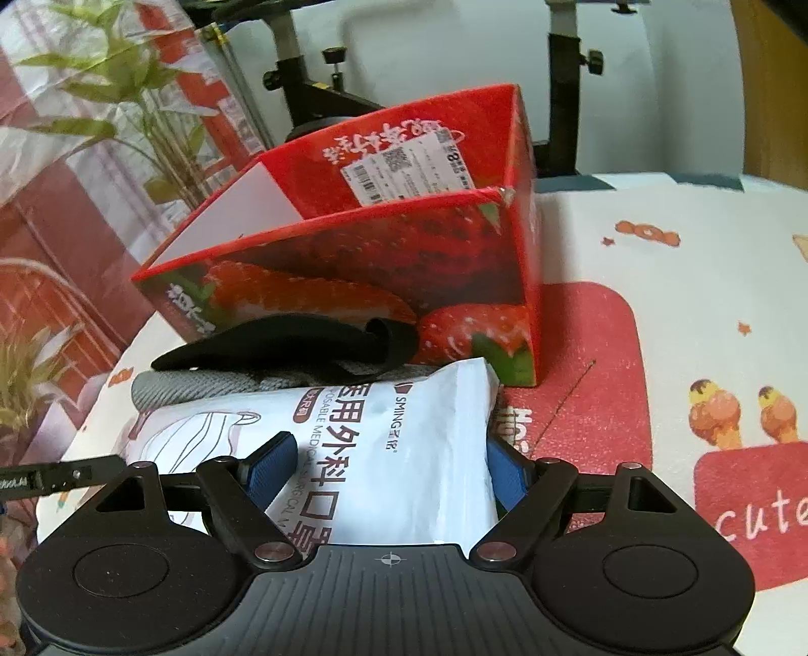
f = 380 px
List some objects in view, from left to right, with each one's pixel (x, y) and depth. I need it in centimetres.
- gray knitted cloth: [151, 390]; 25.8 cm
- black metal stand: [312, 105]; 71.1 cm
- black cloth: [317, 345]; 19.9 cm
- white face mask package: [403, 462]; 14.3 cm
- red cardboard box: [422, 213]; 14.1 cm
- black metal stand: [557, 157]; 63.9 cm

